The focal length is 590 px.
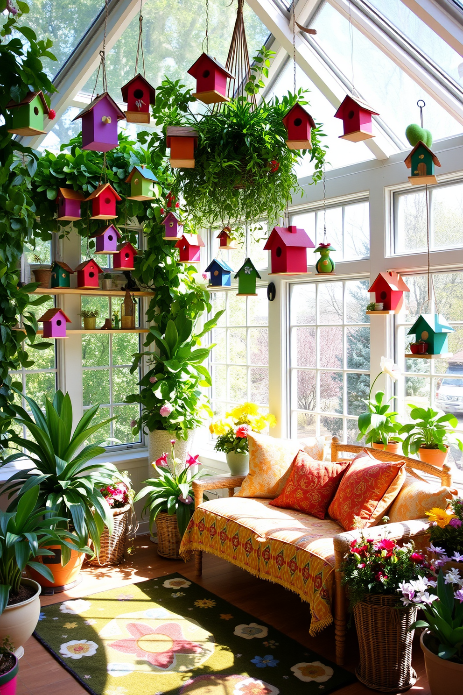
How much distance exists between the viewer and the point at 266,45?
4094 mm

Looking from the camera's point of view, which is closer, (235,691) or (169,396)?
(235,691)

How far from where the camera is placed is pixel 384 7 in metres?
3.17

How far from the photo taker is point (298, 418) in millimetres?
4504

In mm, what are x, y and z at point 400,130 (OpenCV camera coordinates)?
(1019, -1310, 3584)

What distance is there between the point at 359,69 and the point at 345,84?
156 mm

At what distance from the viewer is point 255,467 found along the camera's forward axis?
392 centimetres

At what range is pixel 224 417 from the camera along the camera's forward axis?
4770mm

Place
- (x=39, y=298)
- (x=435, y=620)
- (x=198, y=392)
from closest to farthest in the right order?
1. (x=435, y=620)
2. (x=39, y=298)
3. (x=198, y=392)

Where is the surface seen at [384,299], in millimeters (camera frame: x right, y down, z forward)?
(891, -282, 3457)

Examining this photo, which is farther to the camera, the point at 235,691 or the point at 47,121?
the point at 47,121

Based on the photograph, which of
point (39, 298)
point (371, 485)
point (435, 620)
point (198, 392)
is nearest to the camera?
point (435, 620)

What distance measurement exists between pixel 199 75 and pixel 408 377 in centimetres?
221

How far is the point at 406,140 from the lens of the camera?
361cm

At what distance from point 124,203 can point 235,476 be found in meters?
2.26

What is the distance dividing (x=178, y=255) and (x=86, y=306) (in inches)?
33.9

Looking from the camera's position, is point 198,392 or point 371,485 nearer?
point 371,485

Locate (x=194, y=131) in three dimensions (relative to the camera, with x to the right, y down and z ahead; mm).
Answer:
(-171, -993, 2734)

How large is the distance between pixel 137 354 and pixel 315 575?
8.20 feet

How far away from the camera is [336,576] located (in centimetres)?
275

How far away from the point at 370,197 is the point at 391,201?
13cm

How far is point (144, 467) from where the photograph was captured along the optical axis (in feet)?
16.4

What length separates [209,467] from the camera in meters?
5.10
